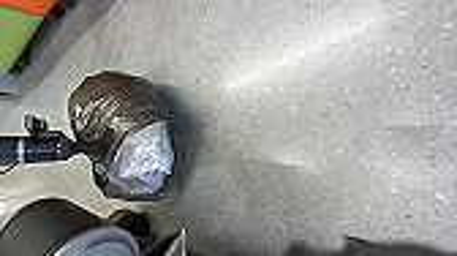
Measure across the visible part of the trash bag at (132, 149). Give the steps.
Real size ≈ 32.5 cm
Edges: (98, 74), (154, 198)
Size in the image = √((154 - 98)² + (198 - 74)²) = 136 px
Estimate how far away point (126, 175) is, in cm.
55.7
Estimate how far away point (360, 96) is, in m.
0.423
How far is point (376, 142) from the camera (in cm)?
40.9
